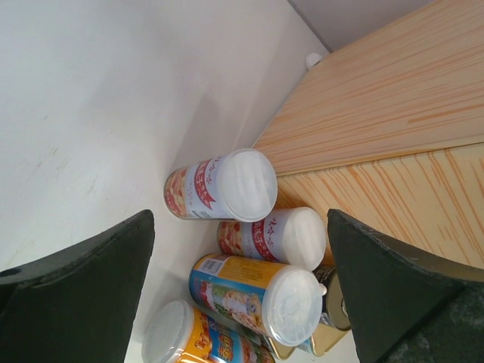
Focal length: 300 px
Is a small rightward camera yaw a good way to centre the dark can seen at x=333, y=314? Yes.
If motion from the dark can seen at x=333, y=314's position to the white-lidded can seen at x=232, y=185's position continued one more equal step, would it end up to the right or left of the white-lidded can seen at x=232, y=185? Left.
